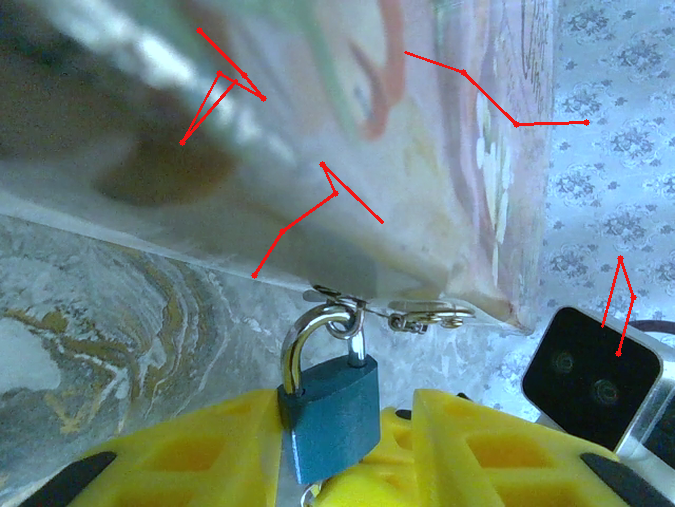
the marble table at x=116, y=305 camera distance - 10.3 centimeters.
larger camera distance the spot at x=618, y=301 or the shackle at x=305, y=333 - The spot at x=618, y=301.
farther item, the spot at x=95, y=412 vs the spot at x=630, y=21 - The spot at x=630, y=21.
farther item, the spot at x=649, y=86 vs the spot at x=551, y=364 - The spot at x=649, y=86.
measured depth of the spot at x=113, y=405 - 10.4 centimeters.
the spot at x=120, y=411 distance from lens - 10.6 centimeters.
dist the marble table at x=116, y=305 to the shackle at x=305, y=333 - 5.1 centimeters.
